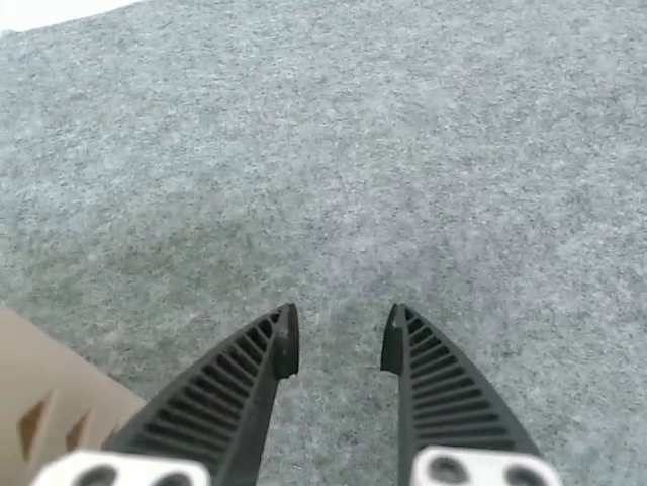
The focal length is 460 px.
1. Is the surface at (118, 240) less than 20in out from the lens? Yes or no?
Yes.
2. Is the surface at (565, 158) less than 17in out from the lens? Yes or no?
Yes.
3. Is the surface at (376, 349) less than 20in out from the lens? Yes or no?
Yes.
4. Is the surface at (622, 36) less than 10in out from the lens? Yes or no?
No.
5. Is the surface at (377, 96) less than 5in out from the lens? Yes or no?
No.
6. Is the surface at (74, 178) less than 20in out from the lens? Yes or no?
Yes.
